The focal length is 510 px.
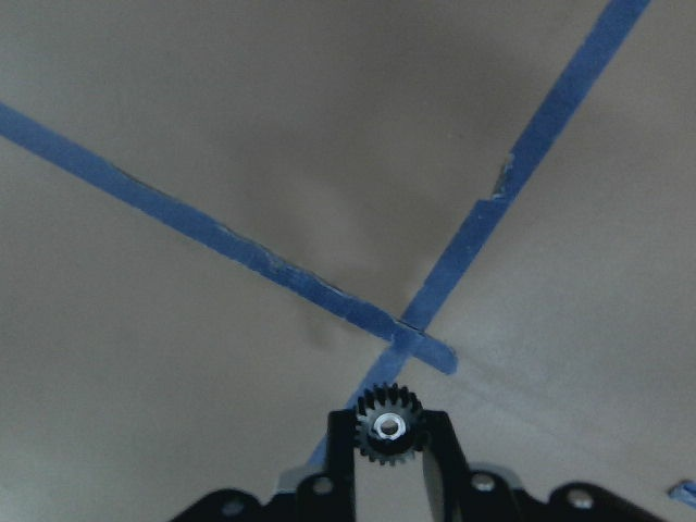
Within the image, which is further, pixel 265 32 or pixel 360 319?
pixel 360 319

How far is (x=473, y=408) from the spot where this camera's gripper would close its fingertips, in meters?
0.043

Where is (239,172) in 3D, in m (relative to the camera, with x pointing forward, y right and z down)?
(0.163, -0.036, -0.029)

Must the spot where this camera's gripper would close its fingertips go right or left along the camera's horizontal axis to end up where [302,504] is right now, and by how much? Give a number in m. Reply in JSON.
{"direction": "left", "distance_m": 0.022}

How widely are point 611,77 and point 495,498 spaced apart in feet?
0.396

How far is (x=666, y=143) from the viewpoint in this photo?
0.500 feet

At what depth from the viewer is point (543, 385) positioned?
0.182 m

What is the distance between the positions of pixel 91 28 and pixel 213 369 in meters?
0.119

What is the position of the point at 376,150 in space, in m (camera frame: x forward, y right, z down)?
(0.158, 0.008, -0.035)

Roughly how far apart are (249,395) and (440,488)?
90 mm

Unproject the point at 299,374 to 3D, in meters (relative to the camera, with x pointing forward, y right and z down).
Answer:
(0.187, -0.019, 0.042)

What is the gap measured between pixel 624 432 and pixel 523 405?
1.56 inches

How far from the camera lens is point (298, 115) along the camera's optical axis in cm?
15.6

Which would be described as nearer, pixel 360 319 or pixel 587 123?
pixel 587 123

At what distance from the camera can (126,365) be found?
0.190 metres

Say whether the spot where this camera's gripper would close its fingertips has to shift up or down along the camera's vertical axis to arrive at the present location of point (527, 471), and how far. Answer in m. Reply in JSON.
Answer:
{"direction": "down", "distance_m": 0.023}

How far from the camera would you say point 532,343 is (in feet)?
0.580

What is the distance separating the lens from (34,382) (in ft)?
0.641

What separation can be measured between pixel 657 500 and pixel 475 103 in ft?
0.554

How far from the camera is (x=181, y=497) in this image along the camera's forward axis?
0.688ft

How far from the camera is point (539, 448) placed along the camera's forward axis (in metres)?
0.191

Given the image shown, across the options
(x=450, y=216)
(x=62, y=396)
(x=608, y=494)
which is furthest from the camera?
(x=62, y=396)

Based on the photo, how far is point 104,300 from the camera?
181 millimetres

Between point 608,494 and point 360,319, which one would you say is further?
point 360,319

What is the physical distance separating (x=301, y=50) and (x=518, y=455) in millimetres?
163

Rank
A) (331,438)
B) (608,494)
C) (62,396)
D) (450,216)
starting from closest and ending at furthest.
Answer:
(608,494), (331,438), (450,216), (62,396)

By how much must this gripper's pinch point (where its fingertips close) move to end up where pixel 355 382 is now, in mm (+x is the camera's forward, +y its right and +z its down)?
(26, -10, -13)
